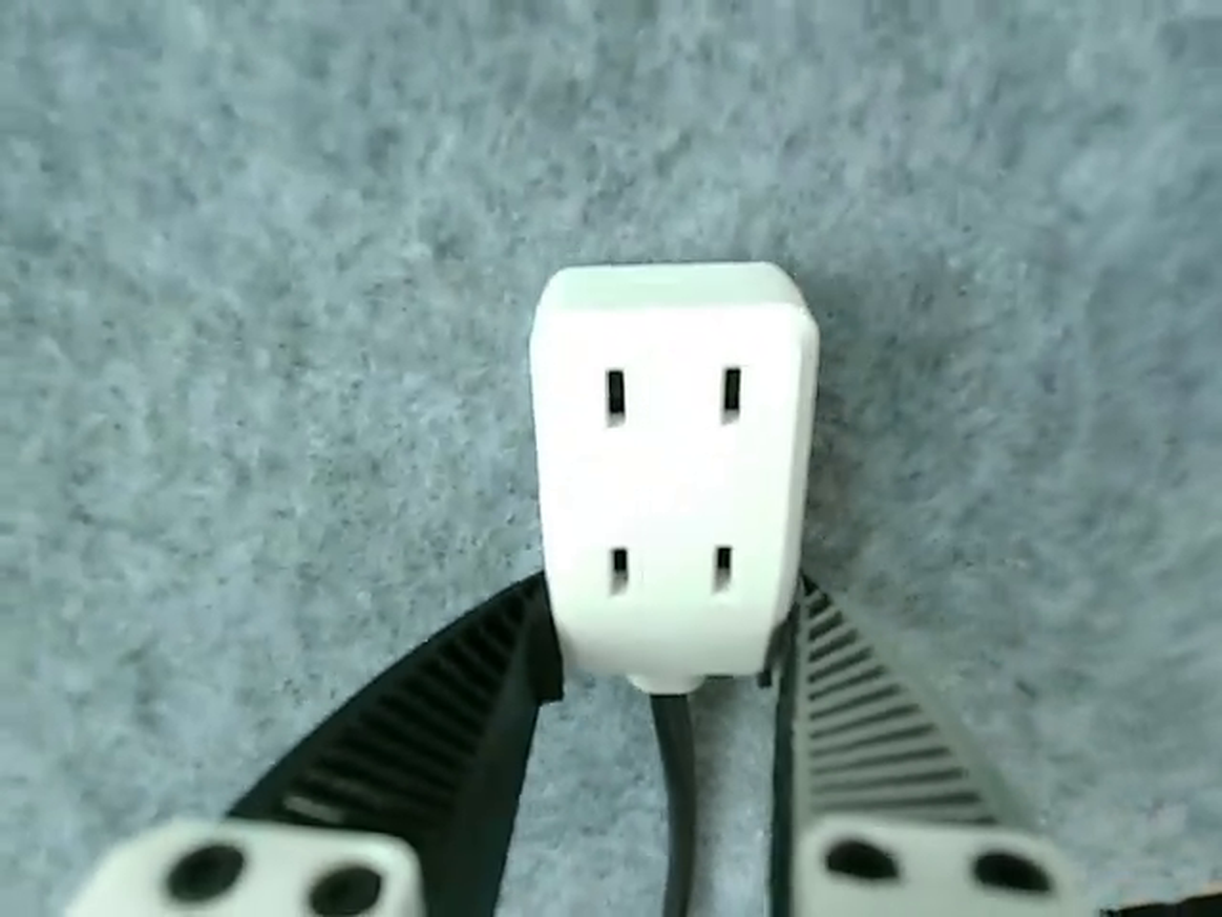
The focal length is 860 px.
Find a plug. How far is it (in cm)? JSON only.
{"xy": [673, 371], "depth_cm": 9.6}
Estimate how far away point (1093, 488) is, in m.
0.123
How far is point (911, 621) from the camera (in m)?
0.134
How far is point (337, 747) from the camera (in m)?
0.092
